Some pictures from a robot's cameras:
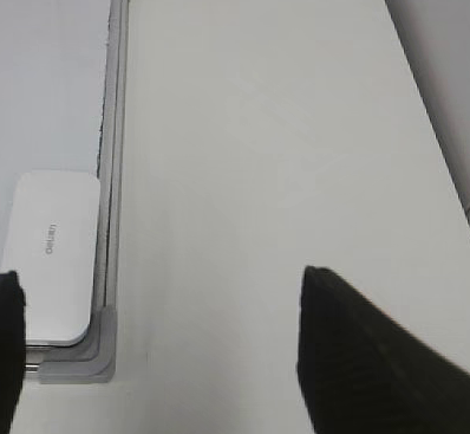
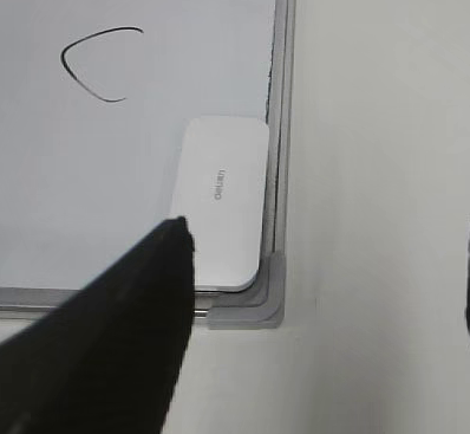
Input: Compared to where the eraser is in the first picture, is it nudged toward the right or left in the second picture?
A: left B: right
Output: B
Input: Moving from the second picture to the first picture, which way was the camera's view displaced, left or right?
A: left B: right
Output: B
